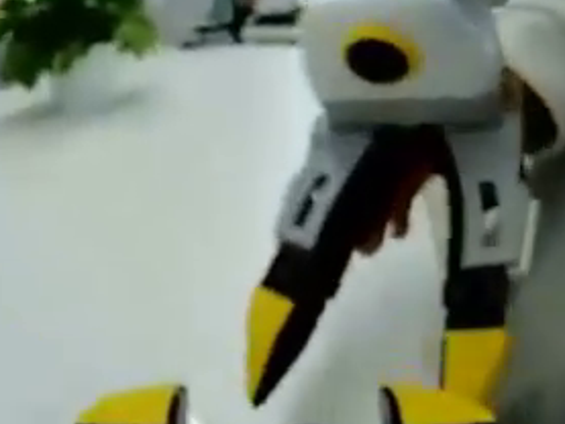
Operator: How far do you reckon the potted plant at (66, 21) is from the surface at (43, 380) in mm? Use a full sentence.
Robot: Measured in 3D, the distance from the potted plant at (66, 21) to the surface at (43, 380) is 662mm.
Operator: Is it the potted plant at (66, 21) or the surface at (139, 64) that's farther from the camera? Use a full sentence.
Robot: Checking the potted plant at (66, 21) against the surface at (139, 64), the farther from the camera turns out to be the surface at (139, 64).
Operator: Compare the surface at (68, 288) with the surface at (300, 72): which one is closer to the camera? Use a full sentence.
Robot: In the depth comparison of the surface at (68, 288) and the surface at (300, 72), the closer one is the surface at (68, 288).
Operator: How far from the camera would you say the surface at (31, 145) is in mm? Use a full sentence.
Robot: The picture puts the surface at (31, 145) at a depth of 580mm.
